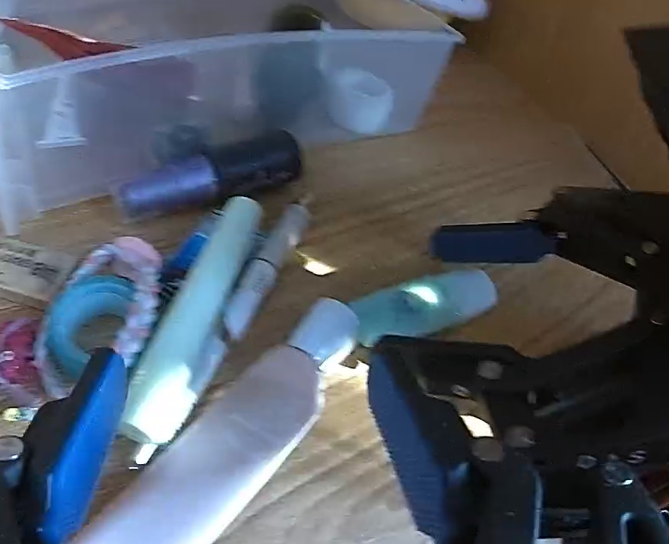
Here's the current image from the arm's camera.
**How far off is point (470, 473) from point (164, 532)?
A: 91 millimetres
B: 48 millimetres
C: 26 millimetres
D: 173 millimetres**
A: 91 millimetres

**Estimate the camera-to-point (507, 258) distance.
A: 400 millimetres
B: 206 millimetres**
B: 206 millimetres

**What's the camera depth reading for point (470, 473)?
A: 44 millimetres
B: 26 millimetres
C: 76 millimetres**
C: 76 millimetres

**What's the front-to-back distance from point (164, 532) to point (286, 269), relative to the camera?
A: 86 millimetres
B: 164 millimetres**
A: 86 millimetres

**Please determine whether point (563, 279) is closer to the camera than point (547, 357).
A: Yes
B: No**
B: No

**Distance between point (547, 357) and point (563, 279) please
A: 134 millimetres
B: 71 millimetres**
A: 134 millimetres

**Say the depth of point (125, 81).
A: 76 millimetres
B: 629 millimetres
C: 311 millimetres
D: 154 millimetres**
D: 154 millimetres

